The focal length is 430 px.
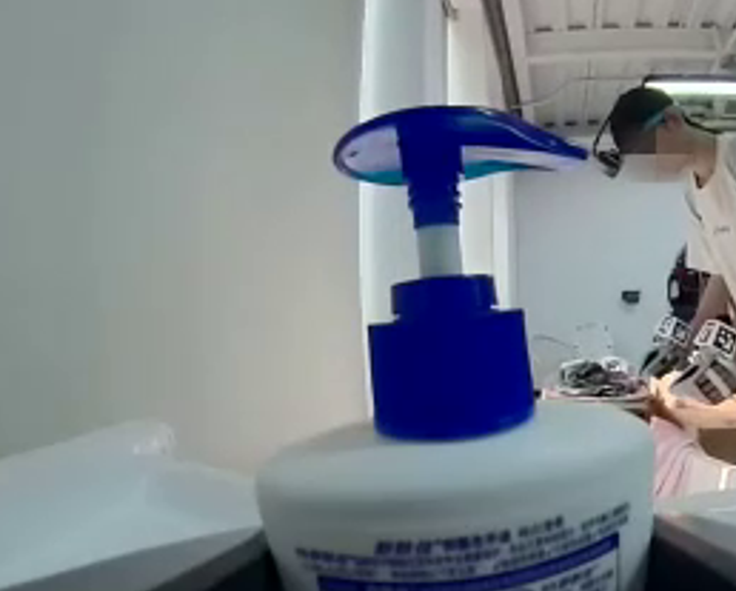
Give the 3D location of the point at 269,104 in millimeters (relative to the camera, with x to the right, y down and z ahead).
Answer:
(-185, -342, 756)

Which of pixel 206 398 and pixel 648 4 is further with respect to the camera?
pixel 648 4

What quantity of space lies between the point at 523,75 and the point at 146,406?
10.903ft

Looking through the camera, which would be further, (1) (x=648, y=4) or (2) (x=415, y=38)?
(1) (x=648, y=4)

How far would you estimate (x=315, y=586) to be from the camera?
66 mm

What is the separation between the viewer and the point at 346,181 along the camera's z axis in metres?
1.050

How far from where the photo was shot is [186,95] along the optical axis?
572 mm

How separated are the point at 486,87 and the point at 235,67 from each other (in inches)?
71.53

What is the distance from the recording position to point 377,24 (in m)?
1.143

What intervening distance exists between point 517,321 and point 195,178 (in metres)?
0.614

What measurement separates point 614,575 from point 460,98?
2.362 meters

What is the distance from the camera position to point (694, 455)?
0.767 metres

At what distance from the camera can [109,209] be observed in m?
0.470

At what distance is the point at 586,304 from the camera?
11.910 feet

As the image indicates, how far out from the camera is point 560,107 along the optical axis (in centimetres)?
358.1

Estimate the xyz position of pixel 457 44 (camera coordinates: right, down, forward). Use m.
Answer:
(0.438, -1.371, 2.117)

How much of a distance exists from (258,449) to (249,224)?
0.367 meters

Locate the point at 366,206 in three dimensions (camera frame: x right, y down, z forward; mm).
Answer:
(-7, -235, 1142)

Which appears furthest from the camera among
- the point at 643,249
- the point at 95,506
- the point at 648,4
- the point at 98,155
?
the point at 643,249

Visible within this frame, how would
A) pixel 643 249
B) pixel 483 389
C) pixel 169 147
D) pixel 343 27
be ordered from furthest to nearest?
pixel 643 249 > pixel 343 27 > pixel 169 147 > pixel 483 389

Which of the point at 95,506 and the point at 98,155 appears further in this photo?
the point at 98,155

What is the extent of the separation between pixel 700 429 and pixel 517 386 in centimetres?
187.7

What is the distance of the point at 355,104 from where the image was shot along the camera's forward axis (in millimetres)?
1095
